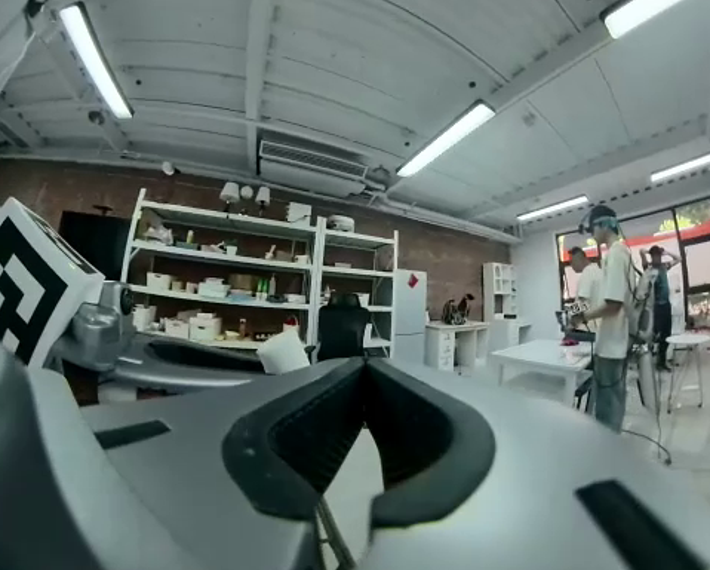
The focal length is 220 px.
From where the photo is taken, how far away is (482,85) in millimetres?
1266

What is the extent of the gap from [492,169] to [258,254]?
3.38m

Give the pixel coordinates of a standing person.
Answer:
(611, 322)

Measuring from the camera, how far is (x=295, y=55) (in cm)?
117.9

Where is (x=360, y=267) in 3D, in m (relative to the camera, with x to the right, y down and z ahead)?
(0.088, -0.251, 3.325)

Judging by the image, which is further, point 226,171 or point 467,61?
point 226,171

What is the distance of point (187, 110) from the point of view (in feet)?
5.11

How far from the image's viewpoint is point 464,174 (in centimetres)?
272.3

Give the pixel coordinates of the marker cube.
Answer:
[12,285]

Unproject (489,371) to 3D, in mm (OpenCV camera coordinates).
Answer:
(2151, 1463, 3273)

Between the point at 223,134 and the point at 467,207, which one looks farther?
the point at 467,207

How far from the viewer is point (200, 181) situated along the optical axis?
100.79 inches

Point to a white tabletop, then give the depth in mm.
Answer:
(553, 359), 1102 mm

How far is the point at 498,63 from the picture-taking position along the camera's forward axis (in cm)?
101.4

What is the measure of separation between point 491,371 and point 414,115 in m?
3.79

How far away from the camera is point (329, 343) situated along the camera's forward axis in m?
2.33

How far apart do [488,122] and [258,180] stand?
2871mm

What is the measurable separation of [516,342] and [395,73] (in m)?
4.88

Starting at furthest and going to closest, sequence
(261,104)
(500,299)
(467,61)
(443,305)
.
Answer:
(500,299) > (443,305) > (261,104) > (467,61)

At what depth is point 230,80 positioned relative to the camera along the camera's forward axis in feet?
4.56

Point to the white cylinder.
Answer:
[280,354]
